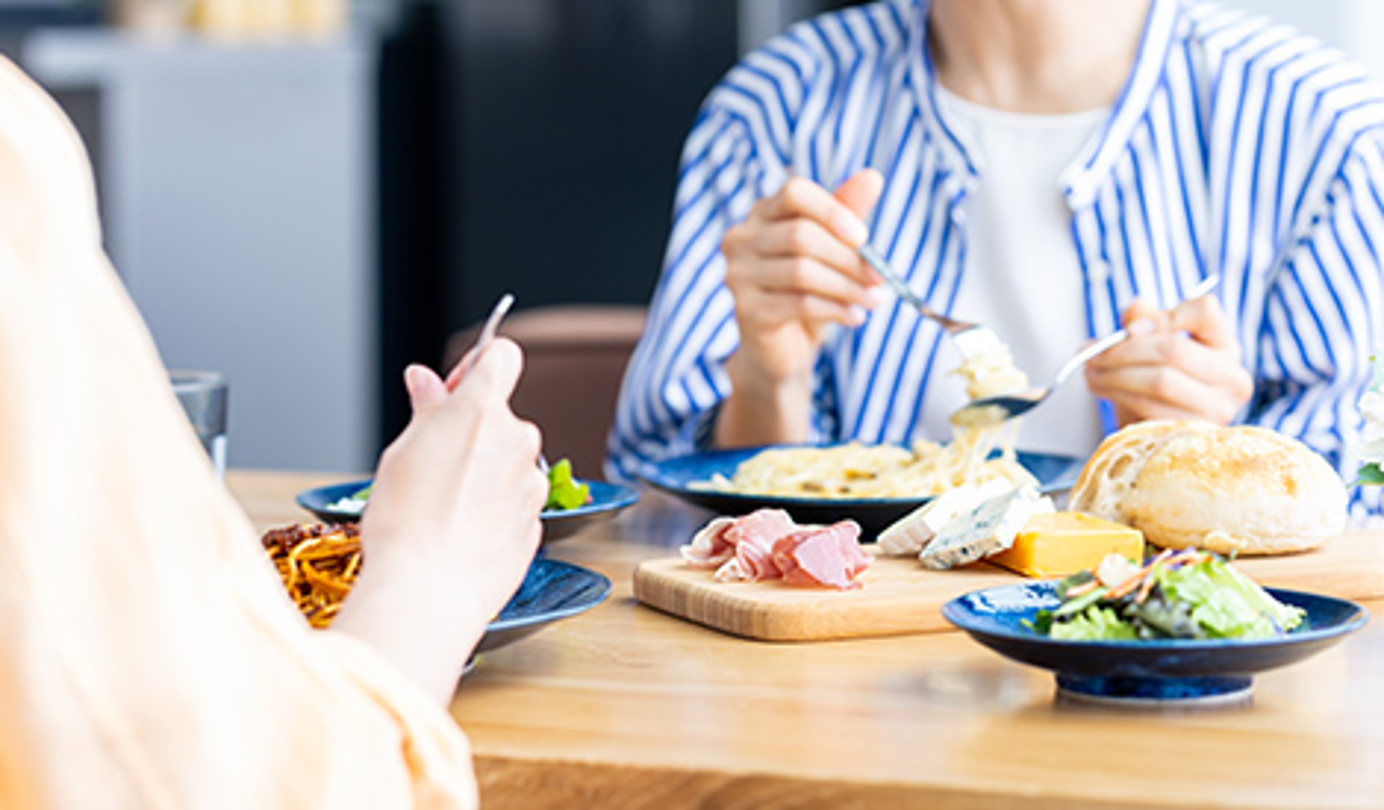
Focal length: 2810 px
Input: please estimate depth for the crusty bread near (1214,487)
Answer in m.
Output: 1.501 m
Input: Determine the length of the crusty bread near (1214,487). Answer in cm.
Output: 14.2 cm
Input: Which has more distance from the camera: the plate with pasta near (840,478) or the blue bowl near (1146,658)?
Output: The plate with pasta
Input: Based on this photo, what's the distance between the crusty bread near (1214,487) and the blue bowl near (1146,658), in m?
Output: 0.270 m
